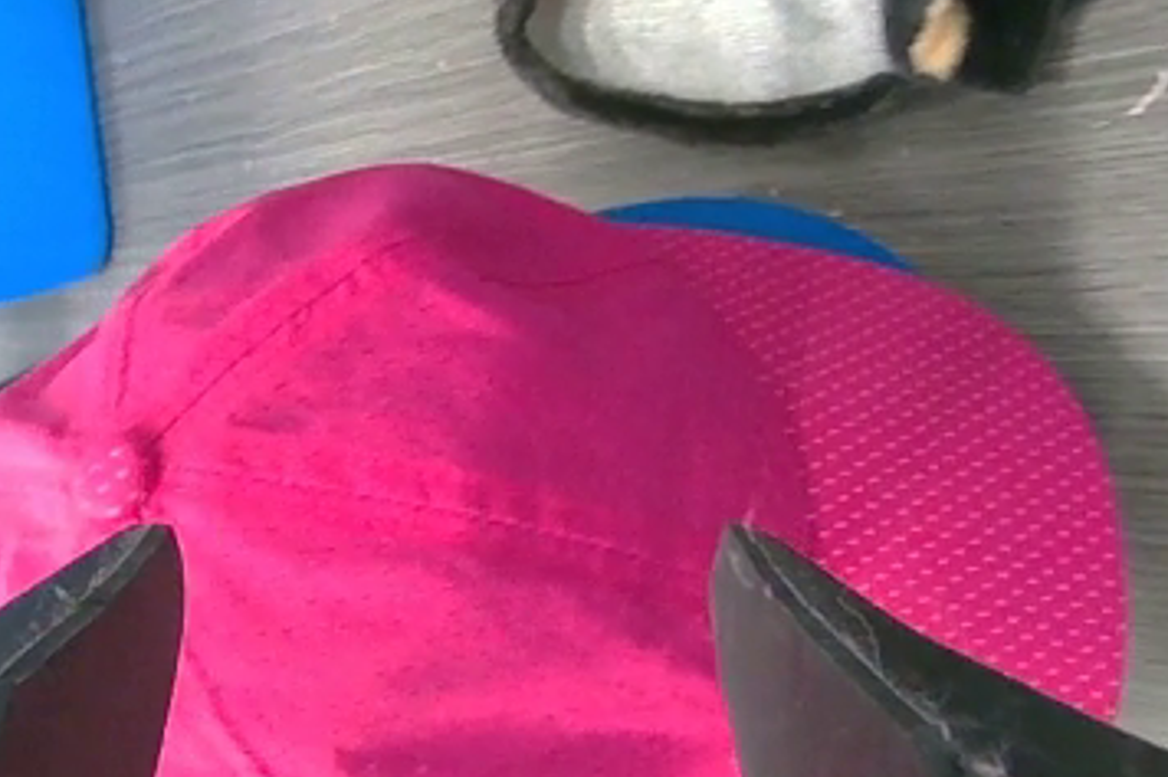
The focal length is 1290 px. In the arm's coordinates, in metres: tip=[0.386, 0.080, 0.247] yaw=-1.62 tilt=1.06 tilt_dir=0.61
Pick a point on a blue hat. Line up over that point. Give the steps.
Blue hat: at (743, 227)
Where the gripper would land: (1164, 403)
Error right in the image ≈ -0.082 m
Error up in the image ≈ 0.042 m
Image right, in the arm's axes = (cos(yaw), sin(yaw)) = (cos(-1.62), sin(-1.62)) = (-0.049, -0.999)
Image up, in the arm's axes = (-sin(yaw), cos(yaw)) = (0.999, -0.049)
Move = error right × image right + error up × image up = -0.082 × (-0.049, -0.999) + 0.042 × (0.999, -0.049) = (0.046, 0.080) m
Goal = tip + move = (0.386, 0.080) + (0.046, 0.080) = (0.432, 0.160) m
Distance to move = √(0.046² + 0.080²) = 0.092 m
Lined up before moving (within 0.02 m)? 0.092 ≥ 0.02, so no
